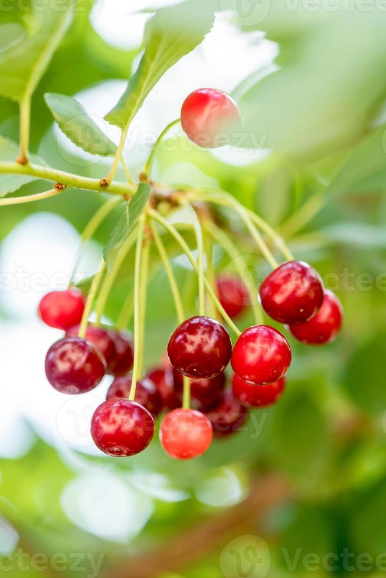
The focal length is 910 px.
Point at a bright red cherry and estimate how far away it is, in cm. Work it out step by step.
Position in the image: (292, 292)
Edge pixels: (267, 313), (317, 272)
Size in pixels = √((317 − 267)² + (313 − 272)²) = 65 px
True size ≈ 1.9 cm
Distance = focal length × true size / size in pixels = 910 × 1.9 / 65 = 26.6 cm
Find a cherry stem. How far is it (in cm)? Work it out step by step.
Position in the image: (176, 301)
Edge pixels: (151, 222), (189, 407)
Size in pixels = √((189 − 151)² + (407 − 222)²) = 189 px
True size ≈ 5.9 cm
Distance = focal length × true size / size in pixels = 910 × 5.9 / 189 = 28.4 cm
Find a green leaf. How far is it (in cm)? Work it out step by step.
Position in the image: (126, 224)
Edge pixels: (106, 263), (147, 183)
Size in pixels = √((147 − 106)² + (263 − 183)²) = 90 px
True size ≈ 2.5 cm
Distance = focal length × true size / size in pixels = 910 × 2.5 / 90 = 25.3 cm
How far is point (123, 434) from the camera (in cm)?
25.2
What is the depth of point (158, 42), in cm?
24.8
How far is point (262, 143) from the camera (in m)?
0.337
